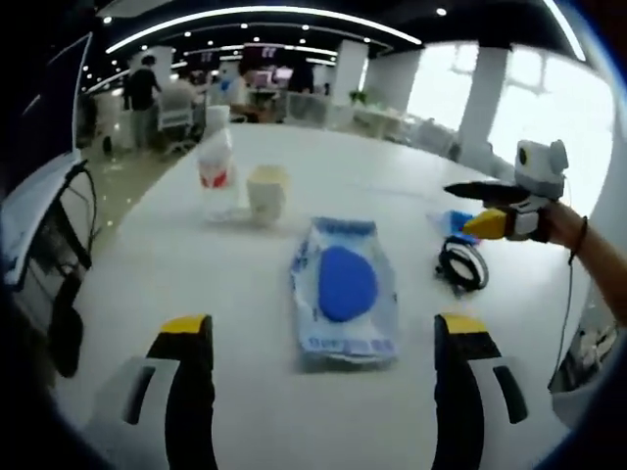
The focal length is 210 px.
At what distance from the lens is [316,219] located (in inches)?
12.19

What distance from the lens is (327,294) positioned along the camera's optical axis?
8.80 inches

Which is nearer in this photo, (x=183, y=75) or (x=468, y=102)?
(x=183, y=75)

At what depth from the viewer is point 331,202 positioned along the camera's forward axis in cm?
39.8

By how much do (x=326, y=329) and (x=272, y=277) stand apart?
91mm

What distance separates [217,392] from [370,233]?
0.287 m

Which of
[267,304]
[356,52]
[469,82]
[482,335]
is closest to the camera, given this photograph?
[482,335]

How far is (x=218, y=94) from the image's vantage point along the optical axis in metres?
2.276

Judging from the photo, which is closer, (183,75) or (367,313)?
(367,313)

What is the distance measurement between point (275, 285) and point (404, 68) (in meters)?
5.445

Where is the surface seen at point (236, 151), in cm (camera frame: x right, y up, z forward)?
(-25.1, 22.9, 54.6)

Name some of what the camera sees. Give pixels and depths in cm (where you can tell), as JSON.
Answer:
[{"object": "coiled black cable", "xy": [462, 266]}, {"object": "white table", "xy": [147, 274], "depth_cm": 19.4}, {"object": "plastic bottle", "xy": [216, 171], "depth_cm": 24.3}, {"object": "blue packet", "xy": [453, 220], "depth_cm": 37.9}, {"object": "paper cup", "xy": [266, 193], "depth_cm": 27.0}]

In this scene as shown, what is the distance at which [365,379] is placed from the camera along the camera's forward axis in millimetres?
159

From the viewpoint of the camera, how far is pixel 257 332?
18.2 centimetres

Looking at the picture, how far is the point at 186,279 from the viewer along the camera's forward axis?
0.208m

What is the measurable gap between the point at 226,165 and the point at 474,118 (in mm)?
3243

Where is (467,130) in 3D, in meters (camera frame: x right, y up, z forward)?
(2.114, 1.426, 2.209)

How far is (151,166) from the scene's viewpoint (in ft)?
6.674
